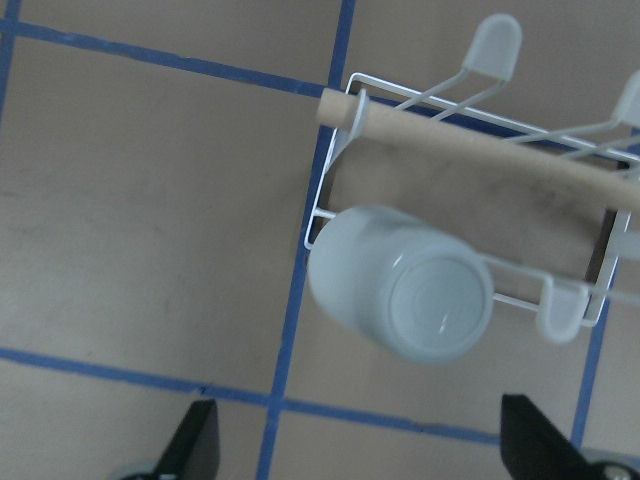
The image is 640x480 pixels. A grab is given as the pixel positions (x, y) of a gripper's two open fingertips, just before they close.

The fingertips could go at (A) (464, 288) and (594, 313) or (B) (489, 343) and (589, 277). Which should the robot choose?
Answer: B

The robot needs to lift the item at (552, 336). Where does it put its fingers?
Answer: [[495, 346], [569, 253]]

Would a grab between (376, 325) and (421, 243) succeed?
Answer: No

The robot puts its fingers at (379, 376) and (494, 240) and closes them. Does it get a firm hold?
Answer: Yes

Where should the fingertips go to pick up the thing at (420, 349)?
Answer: [[359, 357], [425, 206]]

